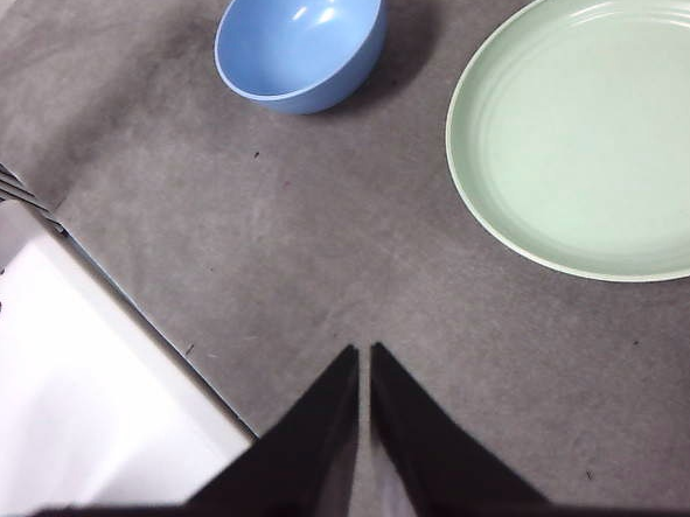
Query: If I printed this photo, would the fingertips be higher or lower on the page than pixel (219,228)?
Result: The fingertips are lower in the photo.
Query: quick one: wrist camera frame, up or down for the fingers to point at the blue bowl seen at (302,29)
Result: For the jaws to point directly at the blue bowl, the camera frame direction is up.
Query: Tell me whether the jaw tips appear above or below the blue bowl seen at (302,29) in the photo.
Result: In the photo, the jaw tips are below the blue bowl seen at (302,29).
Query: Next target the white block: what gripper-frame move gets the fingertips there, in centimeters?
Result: The arm brings its fingertips to the white block by translating the gripper 21.2 cm to the left, 18.6 cm down and 23.2 cm forward.
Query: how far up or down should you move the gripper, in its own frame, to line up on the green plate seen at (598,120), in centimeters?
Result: In the gripper's frame, the green plate sits relative to its pointing line, up or down, at 2.0 cm up.
